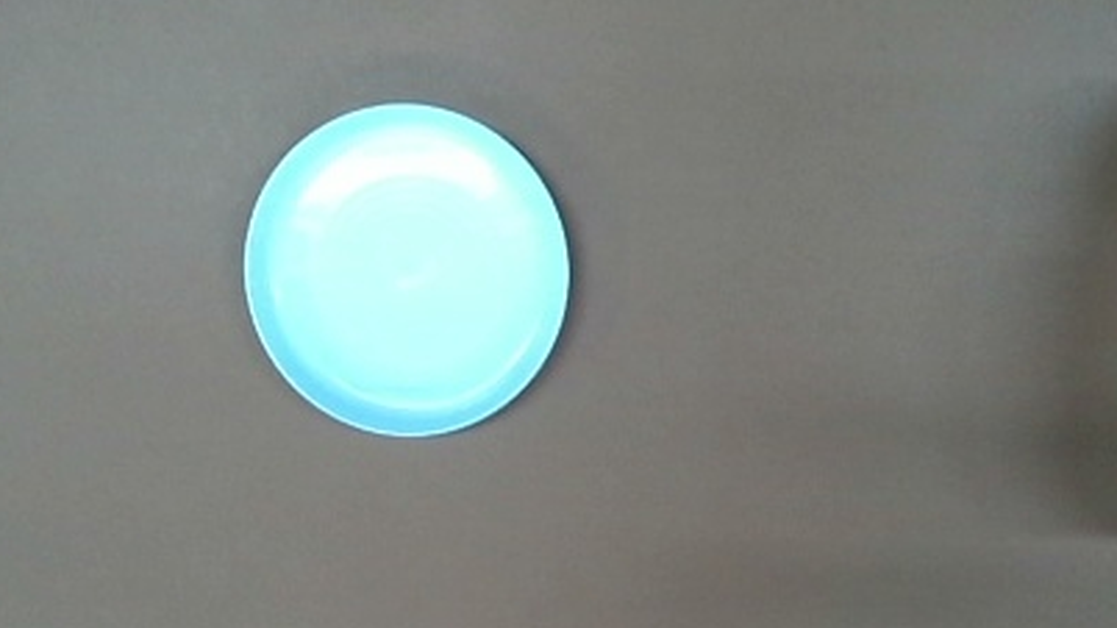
[INFO] width of the blue plate located at [409, 237] in scene: 18.4 cm.
[INFO] depth at the blue plate located at [409, 237]: 61.4 cm.
